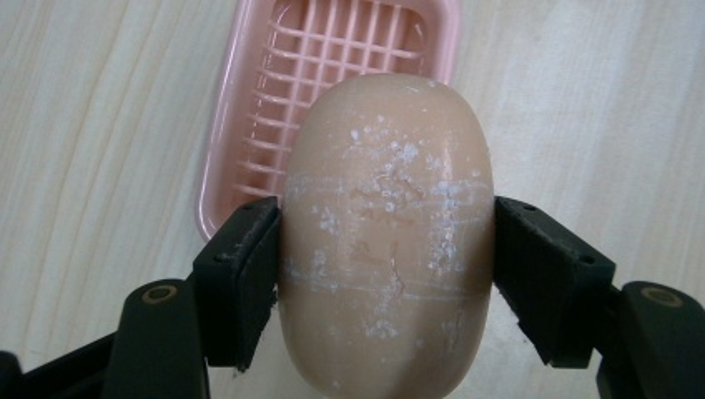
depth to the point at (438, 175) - 7.9 cm
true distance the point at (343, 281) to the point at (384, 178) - 2.4 cm
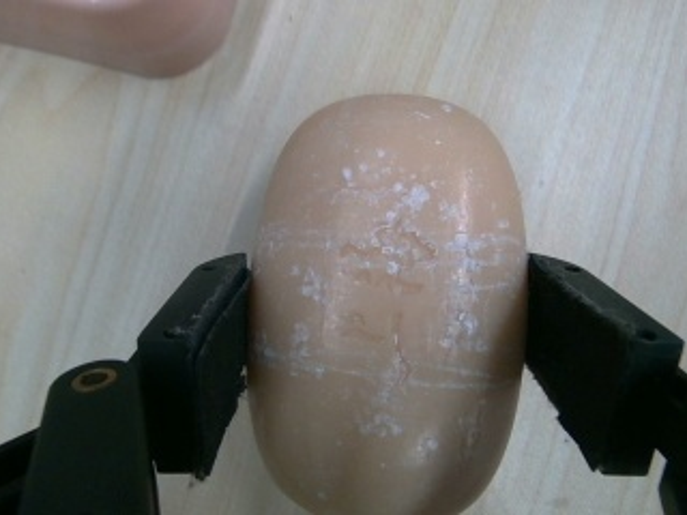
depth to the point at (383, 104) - 8.8 cm
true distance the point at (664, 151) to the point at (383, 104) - 9.4 cm
